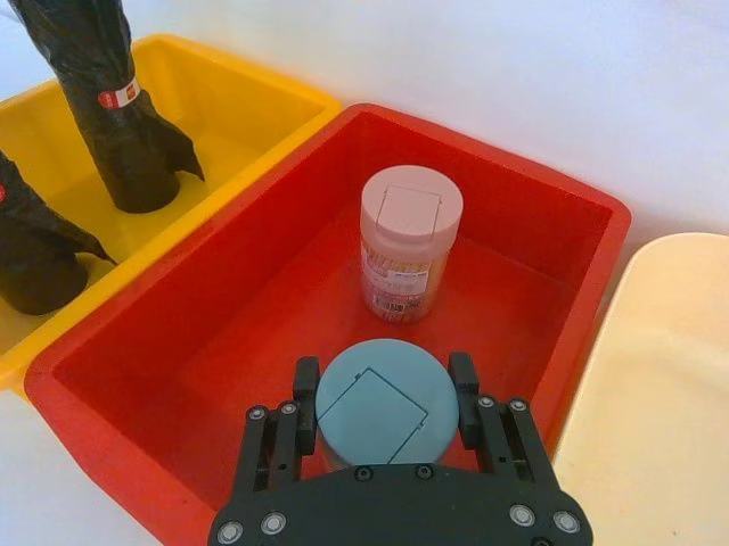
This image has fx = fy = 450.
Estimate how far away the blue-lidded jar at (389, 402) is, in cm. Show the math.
Real size ~ 4.5 cm
Opposite edges: (316, 402), (456, 402)
Size in the image = 456 - 316 = 140 px
Depth = focal length * real size / size in the image = 450 * 4.5 / 140 = 14.5 cm
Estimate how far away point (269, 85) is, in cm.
30.5
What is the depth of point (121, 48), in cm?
23.5
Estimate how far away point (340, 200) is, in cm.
31.0
